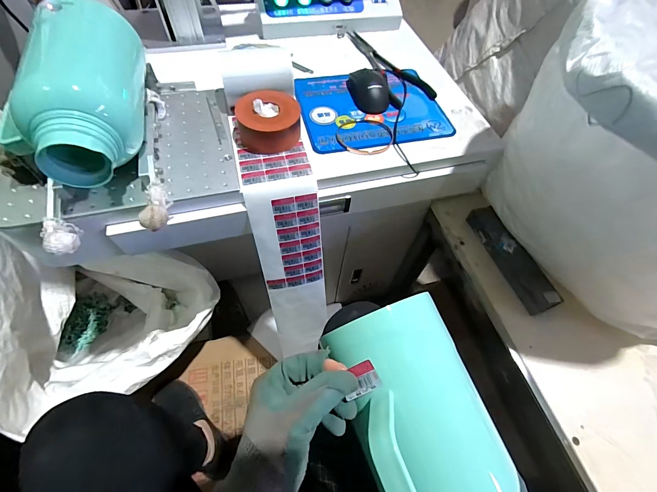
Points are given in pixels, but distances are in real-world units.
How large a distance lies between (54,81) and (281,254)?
1.164 ft

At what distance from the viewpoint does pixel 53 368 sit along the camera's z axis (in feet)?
2.421

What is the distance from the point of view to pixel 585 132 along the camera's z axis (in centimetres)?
34.4

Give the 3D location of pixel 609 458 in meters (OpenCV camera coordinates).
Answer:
(0.373, 0.283, 0.416)

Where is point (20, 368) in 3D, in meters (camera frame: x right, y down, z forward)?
(-0.574, 0.228, 0.586)

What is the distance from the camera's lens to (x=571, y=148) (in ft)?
1.199

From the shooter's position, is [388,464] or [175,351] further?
[175,351]

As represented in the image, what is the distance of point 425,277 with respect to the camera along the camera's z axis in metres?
1.214

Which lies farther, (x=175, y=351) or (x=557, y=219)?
(x=175, y=351)

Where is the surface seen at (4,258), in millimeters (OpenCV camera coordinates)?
(-642, 24, 621)

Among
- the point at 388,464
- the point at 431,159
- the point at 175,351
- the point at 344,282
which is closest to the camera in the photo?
the point at 388,464

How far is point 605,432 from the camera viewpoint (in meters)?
0.433

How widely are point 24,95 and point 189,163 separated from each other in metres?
0.181

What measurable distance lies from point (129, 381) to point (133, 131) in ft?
1.634

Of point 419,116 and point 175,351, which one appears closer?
point 419,116

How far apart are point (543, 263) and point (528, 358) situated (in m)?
0.150

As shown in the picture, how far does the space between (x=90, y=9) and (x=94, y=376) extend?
646mm

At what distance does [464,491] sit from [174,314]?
818 millimetres

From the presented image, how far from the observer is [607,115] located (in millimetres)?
301

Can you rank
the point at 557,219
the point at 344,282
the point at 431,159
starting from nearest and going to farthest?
the point at 557,219, the point at 431,159, the point at 344,282

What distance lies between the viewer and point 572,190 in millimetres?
382

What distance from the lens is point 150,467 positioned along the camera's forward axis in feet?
1.347

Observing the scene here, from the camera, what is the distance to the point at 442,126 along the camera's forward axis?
1.813ft
